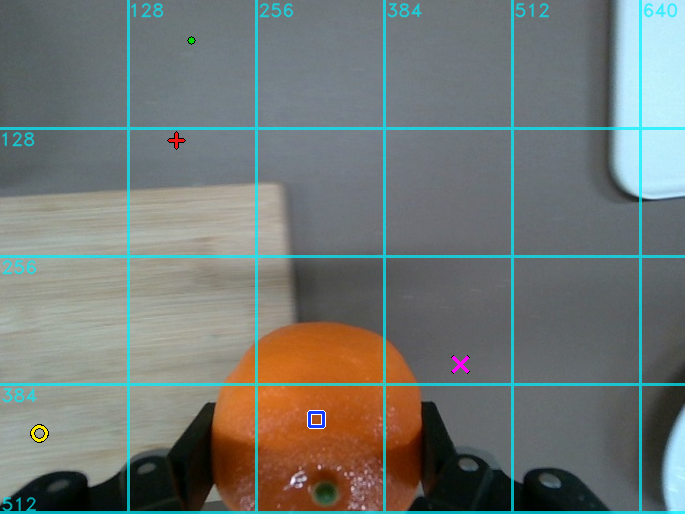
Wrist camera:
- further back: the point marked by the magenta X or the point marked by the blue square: The point marked by the magenta X.
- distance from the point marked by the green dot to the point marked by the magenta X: 12 inches.
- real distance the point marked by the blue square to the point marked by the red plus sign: 9 inches.
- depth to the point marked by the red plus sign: 11 inches.
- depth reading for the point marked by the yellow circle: 12 inches.
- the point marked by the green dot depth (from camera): 11 inches.
